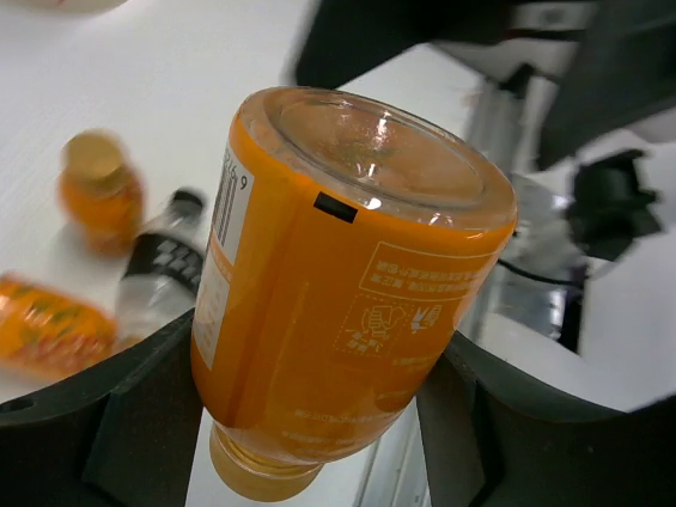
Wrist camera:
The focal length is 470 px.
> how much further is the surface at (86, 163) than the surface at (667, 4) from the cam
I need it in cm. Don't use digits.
twenty centimetres
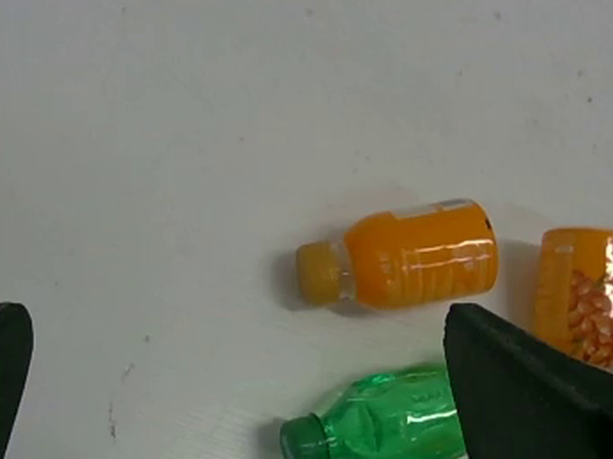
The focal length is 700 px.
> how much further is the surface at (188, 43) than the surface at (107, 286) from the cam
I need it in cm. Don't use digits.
eight centimetres
